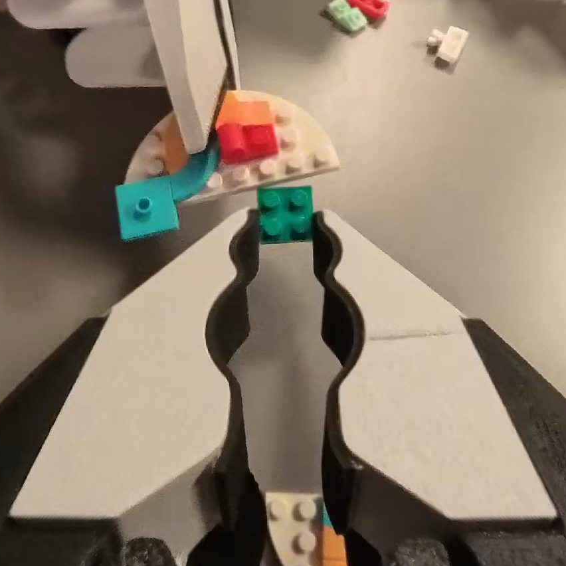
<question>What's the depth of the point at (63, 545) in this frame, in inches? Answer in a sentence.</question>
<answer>The depth of the point at (63, 545) is 2.5 inches.</answer>
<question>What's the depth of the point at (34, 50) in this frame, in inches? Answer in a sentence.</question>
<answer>The depth of the point at (34, 50) is 8.3 inches.</answer>
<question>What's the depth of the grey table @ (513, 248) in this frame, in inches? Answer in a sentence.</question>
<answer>The depth of the grey table @ (513, 248) is 7.5 inches.</answer>
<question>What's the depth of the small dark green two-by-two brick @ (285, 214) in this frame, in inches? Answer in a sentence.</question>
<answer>The depth of the small dark green two-by-two brick @ (285, 214) is 6.0 inches.</answer>
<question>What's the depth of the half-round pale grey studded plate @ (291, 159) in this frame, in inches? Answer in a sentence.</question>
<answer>The depth of the half-round pale grey studded plate @ (291, 159) is 5.9 inches.</answer>
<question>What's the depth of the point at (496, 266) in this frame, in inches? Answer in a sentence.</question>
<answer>The depth of the point at (496, 266) is 7.4 inches.</answer>
